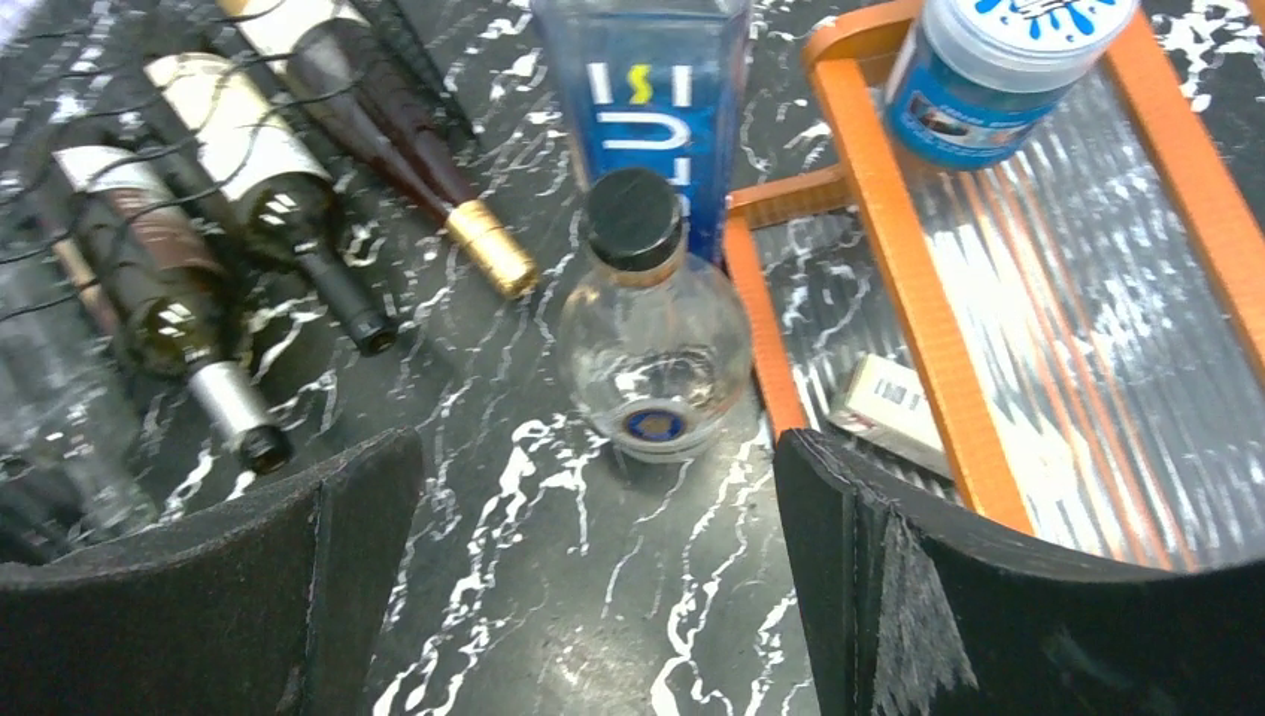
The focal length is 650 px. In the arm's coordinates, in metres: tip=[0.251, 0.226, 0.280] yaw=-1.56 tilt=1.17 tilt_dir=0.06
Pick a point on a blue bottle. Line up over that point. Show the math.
Blue bottle: at (648, 55)
Where the gripper would land: (667, 515)
Error right in the image ≈ 0.013 m (measured in the arm's xy plane; from this camera angle, the point appears left of the landing spot)
Error up in the image ≈ 0.110 m
Image right, in the arm's axes = (cos(yaw), sin(yaw)) = (cos(-1.56), sin(-1.56)) = (0.011, -1.000)
Image up, in the arm's axes = (-sin(yaw), cos(yaw)) = (1.000, 0.011)
Move = error right × image right + error up × image up = 0.013 × (0.011, -1.000) + 0.110 × (1.000, 0.011) = (0.110, -0.012) m
Goal = tip + move = (0.251, 0.226) + (0.110, -0.012) = (0.361, 0.214) m
Distance to move = √(0.110² + (-0.012)²) = 0.111 m
Lined up already (within 0.02 m)? 0.111 ≥ 0.02, so no
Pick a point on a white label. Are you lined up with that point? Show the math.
White label: at (252, 148)
Where the gripper would land: (667, 515)
Error right in the image ≈ -0.244 m
Error up in the image ≈ 0.219 m
Image right, in the arm's axes = (cos(yaw), sin(yaw)) = (cos(-1.56), sin(-1.56)) = (0.011, -1.000)
Image up, in the arm's axes = (-sin(yaw), cos(yaw)) = (1.000, 0.011)
Move = error right × image right + error up × image up = -0.244 × (0.011, -1.000) + 0.219 × (1.000, 0.011) = (0.216, 0.246) m
Goal = tip + move = (0.251, 0.226) + (0.216, 0.246) = (0.467, 0.472) m
Distance to move = √(0.216² + 0.246²) = 0.327 m
Lined up (within 0.02 m)? 0.327 ≥ 0.02, so no
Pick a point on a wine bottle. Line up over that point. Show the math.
Wine bottle: at (375, 112)
Where the gripper would land: (667, 515)
Error right in the image ≈ -0.175 m
Error up in the image ≈ 0.250 m
Image right, in the arm's axes = (cos(yaw), sin(yaw)) = (cos(-1.56), sin(-1.56)) = (0.011, -1.000)
Image up, in the arm's axes = (-sin(yaw), cos(yaw)) = (1.000, 0.011)
Move = error right × image right + error up × image up = -0.175 × (0.011, -1.000) + 0.250 × (1.000, 0.011) = (0.248, 0.178) m
Goal = tip + move = (0.251, 0.226) + (0.248, 0.178) = (0.499, 0.404) m
Distance to move = √(0.248² + 0.178²) = 0.305 m
Lined up already (within 0.02 m)? 0.305 ≥ 0.02, so no
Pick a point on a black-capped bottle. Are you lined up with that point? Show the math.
Black-capped bottle: at (108, 202)
Where the gripper would land: (667, 515)
Error right in the image ≈ -0.341 m
Error up in the image ≈ 0.193 m
Image right, in the arm's axes = (cos(yaw), sin(yaw)) = (cos(-1.56), sin(-1.56)) = (0.011, -1.000)
Image up, in the arm's axes = (-sin(yaw), cos(yaw)) = (1.000, 0.011)
Move = error right × image right + error up × image up = -0.341 × (0.011, -1.000) + 0.193 × (1.000, 0.011) = (0.189, 0.343) m
Goal = tip + move = (0.251, 0.226) + (0.189, 0.343) = (0.440, 0.569) m
Distance to move = √(0.189² + 0.343²) = 0.392 m
Lined up (within 0.02 m)? 0.392 ≥ 0.02, so no
